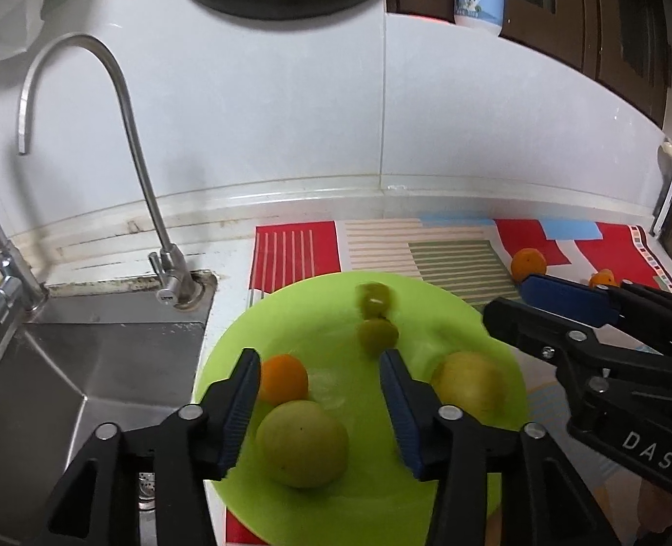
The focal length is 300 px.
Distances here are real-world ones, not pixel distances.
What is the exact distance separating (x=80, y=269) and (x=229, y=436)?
39.9cm

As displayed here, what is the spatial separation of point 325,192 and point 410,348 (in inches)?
7.72

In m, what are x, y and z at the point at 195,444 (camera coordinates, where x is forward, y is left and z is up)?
(0.064, 0.037, -0.046)

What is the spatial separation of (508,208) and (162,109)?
0.435 metres

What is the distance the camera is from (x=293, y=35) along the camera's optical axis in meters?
0.216

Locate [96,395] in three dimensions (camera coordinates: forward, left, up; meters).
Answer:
(0.195, 0.222, -0.114)

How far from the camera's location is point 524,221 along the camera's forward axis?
0.349 m

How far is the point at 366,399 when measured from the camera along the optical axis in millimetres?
185

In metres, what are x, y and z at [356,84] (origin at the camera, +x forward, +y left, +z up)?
(0.257, -0.023, 0.188)

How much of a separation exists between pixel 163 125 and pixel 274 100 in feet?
0.401

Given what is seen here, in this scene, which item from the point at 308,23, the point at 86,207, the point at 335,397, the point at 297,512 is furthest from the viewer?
the point at 86,207

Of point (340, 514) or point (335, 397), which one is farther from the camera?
point (335, 397)

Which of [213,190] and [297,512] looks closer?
[297,512]

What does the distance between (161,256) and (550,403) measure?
359mm

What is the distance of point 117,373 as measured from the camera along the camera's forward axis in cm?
21.6

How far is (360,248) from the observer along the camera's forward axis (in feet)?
1.022

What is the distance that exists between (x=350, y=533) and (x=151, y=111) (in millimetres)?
390

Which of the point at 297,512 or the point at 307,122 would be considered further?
the point at 307,122

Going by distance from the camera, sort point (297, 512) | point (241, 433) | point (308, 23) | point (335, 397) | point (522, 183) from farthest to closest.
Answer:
1. point (522, 183)
2. point (308, 23)
3. point (335, 397)
4. point (297, 512)
5. point (241, 433)

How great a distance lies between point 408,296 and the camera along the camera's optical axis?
0.788 ft

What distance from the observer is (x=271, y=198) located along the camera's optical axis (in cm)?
32.0

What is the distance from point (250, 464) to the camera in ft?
0.455

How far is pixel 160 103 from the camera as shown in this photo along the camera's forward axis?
0.236 meters
